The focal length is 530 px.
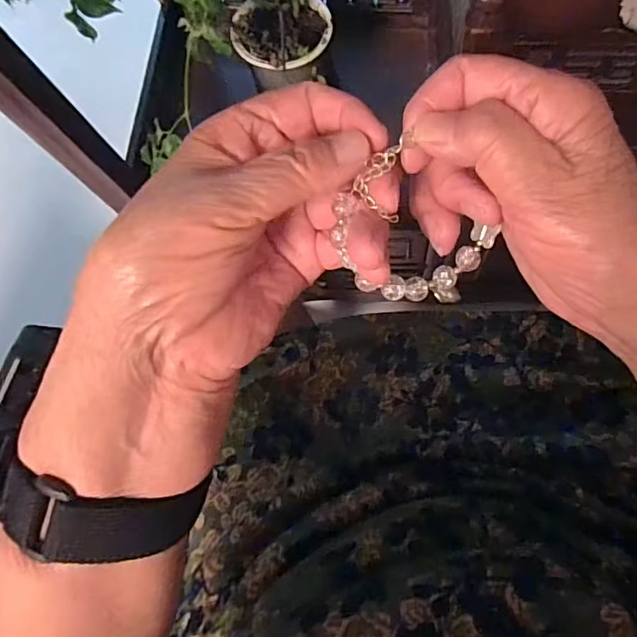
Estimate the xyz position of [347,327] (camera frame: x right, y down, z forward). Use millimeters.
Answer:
(29, 6, 507)

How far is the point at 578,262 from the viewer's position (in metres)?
0.16

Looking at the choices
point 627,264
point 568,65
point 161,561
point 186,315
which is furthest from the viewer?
point 568,65

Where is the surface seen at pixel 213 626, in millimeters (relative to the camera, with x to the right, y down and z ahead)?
(-66, 202, 403)

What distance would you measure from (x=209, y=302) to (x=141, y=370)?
0.098ft

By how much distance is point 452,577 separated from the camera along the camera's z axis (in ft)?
0.82

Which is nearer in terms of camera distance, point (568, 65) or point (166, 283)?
point (166, 283)

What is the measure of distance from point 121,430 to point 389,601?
0.14 meters

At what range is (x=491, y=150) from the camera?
161mm

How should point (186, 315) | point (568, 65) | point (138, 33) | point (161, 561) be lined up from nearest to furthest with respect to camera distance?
1. point (186, 315)
2. point (161, 561)
3. point (568, 65)
4. point (138, 33)

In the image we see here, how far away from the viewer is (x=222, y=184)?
6.82 inches

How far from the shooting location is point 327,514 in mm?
395

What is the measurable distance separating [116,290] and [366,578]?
7.23 inches

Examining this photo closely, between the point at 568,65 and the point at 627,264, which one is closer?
the point at 627,264

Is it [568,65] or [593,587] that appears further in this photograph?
[568,65]

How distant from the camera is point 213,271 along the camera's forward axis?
0.18 metres

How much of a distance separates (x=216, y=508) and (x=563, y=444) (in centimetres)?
26.3

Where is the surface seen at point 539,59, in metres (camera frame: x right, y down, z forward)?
(0.156, -0.184, 0.337)

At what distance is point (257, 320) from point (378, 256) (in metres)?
0.05

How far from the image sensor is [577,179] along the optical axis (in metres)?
0.15

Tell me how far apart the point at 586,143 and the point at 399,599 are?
0.21 metres

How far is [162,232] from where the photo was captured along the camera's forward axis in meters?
0.17

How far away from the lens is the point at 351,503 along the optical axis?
1.285 feet
